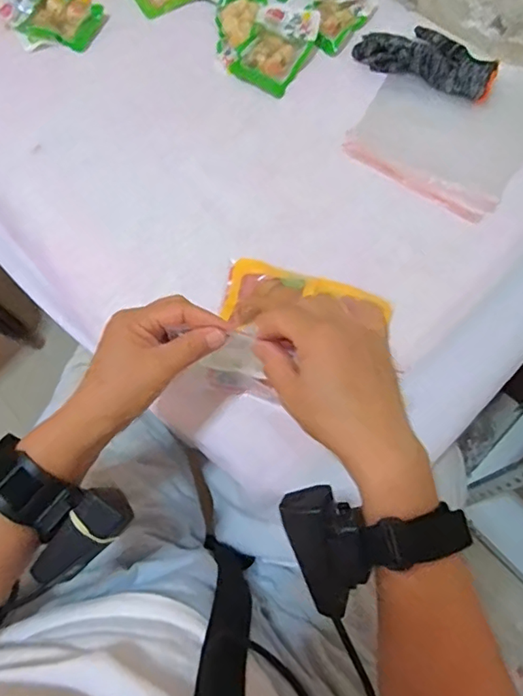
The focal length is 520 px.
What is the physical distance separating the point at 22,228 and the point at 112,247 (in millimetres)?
97

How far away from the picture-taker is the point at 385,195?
557mm

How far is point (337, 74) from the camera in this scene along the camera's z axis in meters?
0.633

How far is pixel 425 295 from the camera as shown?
0.520 metres

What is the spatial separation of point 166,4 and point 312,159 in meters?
0.310

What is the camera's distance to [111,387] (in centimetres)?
34.0

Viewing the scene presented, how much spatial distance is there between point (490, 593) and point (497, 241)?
0.628 m

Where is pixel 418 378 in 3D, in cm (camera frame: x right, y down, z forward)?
(14.7, 2.9, 48.4)

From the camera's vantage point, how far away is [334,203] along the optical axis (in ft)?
1.828

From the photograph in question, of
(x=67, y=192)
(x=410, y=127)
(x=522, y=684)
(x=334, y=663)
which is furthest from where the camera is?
(x=522, y=684)

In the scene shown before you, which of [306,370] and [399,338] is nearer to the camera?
[306,370]

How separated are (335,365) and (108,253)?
296 millimetres

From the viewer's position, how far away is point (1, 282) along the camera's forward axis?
1.260m

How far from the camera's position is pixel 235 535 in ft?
1.758

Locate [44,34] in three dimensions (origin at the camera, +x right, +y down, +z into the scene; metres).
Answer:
(-0.260, -0.375, 0.616)

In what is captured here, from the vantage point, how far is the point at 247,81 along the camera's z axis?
0.624 meters

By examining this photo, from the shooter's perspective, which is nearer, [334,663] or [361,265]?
[334,663]

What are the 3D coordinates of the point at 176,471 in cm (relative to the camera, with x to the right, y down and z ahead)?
(-8.6, 12.6, 52.5)

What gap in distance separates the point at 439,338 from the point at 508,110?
0.329m

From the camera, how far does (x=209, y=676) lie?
30.4 centimetres

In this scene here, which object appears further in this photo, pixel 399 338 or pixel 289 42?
pixel 289 42

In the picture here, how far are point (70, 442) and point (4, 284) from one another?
1074 millimetres

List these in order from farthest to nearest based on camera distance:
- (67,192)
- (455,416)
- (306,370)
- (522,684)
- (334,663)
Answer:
(522,684)
(67,192)
(455,416)
(334,663)
(306,370)
